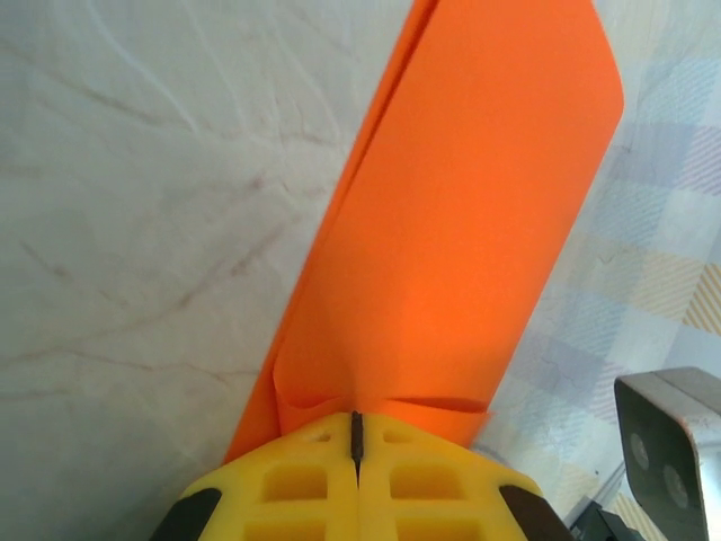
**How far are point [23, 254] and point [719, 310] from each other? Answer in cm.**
72.5 centimeters

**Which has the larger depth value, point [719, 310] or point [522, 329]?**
Point [719, 310]

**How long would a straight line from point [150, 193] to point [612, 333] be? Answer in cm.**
28.0 centimeters

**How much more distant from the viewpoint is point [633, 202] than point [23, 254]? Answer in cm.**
16.1 centimeters

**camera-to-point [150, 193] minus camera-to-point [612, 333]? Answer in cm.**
-21.1 centimeters

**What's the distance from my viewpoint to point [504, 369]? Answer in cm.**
14.5 centimeters

